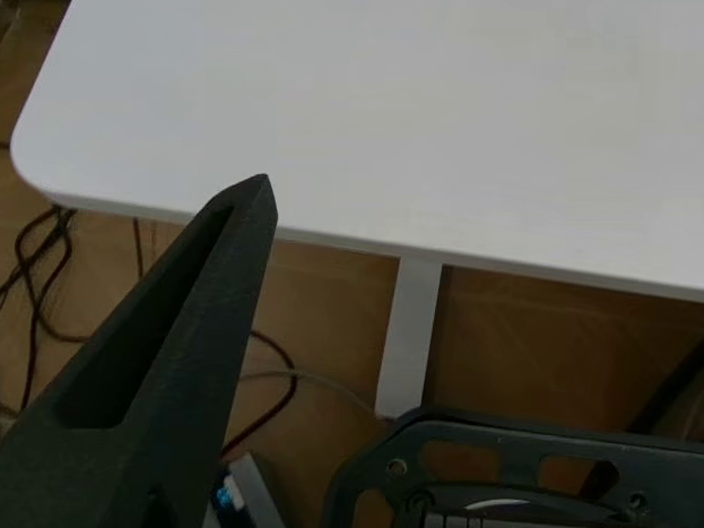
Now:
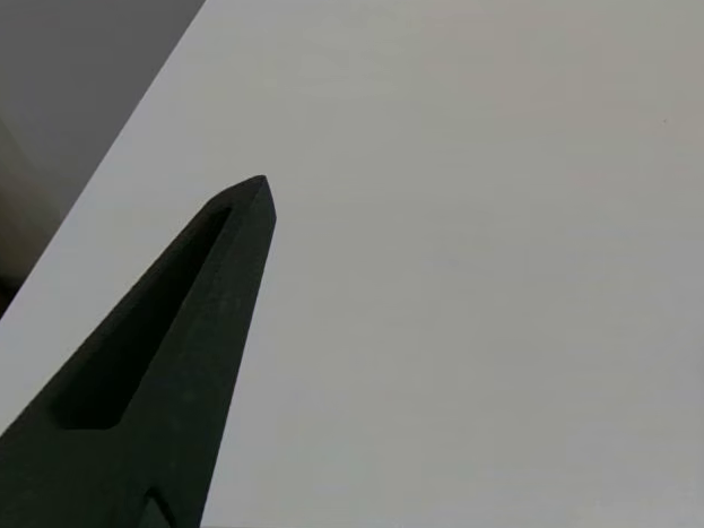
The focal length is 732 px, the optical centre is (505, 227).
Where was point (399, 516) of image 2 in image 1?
[434, 233]
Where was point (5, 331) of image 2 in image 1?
[77, 29]
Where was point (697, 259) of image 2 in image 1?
out of view
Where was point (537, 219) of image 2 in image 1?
out of view
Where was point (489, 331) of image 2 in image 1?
[525, 80]
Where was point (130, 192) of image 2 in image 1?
out of view
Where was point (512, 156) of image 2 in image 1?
out of view
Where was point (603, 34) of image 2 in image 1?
out of view
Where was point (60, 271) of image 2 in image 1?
out of view
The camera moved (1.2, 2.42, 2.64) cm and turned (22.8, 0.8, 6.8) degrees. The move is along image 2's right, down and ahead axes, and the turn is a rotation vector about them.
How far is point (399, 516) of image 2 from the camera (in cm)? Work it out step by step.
Same point in image 1: (434, 233)
Lens distortion: small
Without the rotation = (434, 233) rotated by (-22.8, -0.8, -6.8) degrees = (437, 552)
Shift in x = 437 - 399 = 38 px
Pixels from centre = 437 - 505 = -68 px
Depth = (focal length * move right - pixels from centre * move ahead) / shift = (732 * 1.2 - (-68) * 2.64) / 38 = (878.4 - (-179.52)) / 38 = 1057.92 / 38 = 27.8 cm
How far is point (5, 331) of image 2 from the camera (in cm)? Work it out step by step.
Same point in image 1: (77, 29)
Lens distortion: small
Without the rotation = (77, 29) rotated by (-22.8, -0.8, -6.8) degrees = (66, 377)
Shift in x = 66 - 5 = 61 px
Pixels from centre = 66 - 505 = -439 px
Depth = (focal length * move right - pixels from centre * move ahead) / shift = (732 * 1.2 - (-439) * 2.64) / 61 = (878.4 - (-1158.96)) / 61 = 2037.36 / 61 = 33.4 cm
